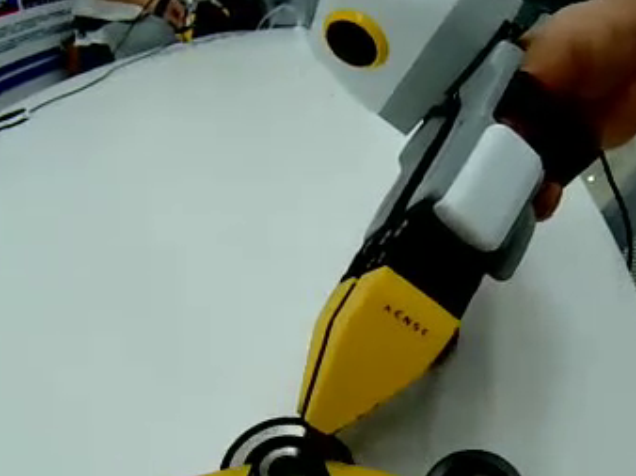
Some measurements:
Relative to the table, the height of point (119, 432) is 0.000m.
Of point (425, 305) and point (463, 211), point (463, 211) is higher.
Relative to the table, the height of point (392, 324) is 0.071m.
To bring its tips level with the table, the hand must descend 0.025m.
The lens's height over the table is 0.146m.
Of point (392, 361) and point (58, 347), point (392, 361) is higher.
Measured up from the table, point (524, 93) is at 0.122m.
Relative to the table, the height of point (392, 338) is 0.068m.
